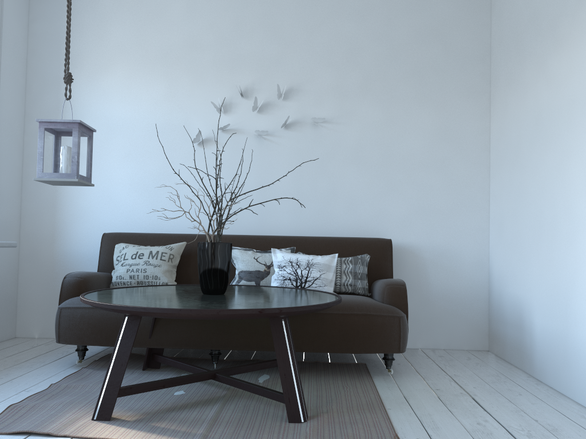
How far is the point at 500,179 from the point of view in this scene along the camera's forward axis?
3671 millimetres

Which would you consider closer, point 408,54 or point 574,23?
point 574,23

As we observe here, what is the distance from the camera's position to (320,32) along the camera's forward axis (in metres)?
3.98

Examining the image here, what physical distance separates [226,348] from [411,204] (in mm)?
1845

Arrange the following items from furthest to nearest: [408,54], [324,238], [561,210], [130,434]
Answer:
[408,54]
[324,238]
[561,210]
[130,434]

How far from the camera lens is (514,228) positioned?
11.1 feet

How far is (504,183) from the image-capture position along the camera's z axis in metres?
3.59

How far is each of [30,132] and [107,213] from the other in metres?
0.90

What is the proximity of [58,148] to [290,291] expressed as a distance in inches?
57.1

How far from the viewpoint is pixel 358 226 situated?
391cm

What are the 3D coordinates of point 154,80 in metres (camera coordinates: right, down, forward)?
(-1.10, -1.17, 4.01)

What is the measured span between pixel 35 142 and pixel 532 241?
3.71 m

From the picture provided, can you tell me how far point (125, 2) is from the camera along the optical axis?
13.3 ft

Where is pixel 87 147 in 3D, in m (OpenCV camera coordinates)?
(-1.12, -0.44, 2.76)

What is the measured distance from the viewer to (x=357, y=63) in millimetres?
3954

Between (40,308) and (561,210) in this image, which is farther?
(40,308)

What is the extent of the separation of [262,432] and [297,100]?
8.71 ft

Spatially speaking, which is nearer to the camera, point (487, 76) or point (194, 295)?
point (194, 295)

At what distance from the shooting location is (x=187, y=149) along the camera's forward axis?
3.98m

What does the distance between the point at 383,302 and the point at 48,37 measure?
3323 millimetres

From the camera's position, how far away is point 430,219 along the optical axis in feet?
12.8

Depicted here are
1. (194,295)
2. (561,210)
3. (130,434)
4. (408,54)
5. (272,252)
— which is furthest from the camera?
(408,54)

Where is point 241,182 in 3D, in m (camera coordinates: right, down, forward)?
(-0.40, -0.36, 3.95)
